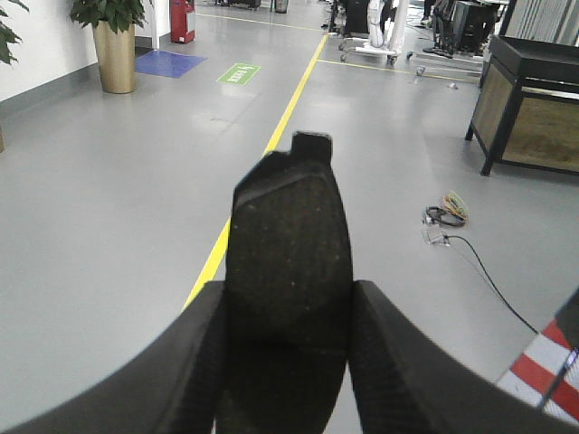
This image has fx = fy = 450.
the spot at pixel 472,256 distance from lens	205 cm
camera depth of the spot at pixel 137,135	284 cm
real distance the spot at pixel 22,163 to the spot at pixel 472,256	232 cm
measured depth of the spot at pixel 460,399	7 cm
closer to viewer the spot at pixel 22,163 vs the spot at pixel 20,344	the spot at pixel 20,344
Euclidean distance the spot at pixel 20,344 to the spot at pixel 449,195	201 cm
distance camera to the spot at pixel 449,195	239 cm
